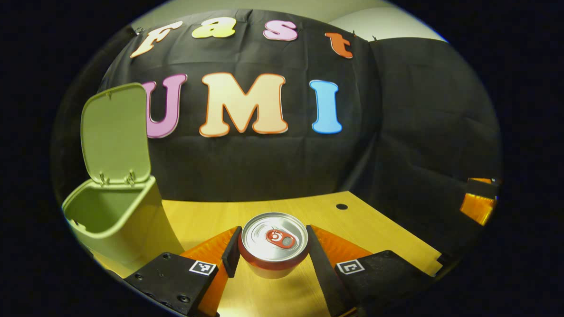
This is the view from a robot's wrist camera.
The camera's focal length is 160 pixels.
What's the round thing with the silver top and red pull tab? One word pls Can
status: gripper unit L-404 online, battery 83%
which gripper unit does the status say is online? Gripper unit L-404 is online.
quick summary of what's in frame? A fisheye view of a two-finger gripper around a drink can on a wooden table, with an open green bin to the left and colorful letters reading "Fast UMI" on a black cloth behind.
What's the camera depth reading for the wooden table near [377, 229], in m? Around 0.421 meters.
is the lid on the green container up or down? The lid is up, so it's open.
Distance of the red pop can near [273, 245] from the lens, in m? Looks like 0.107 meters.
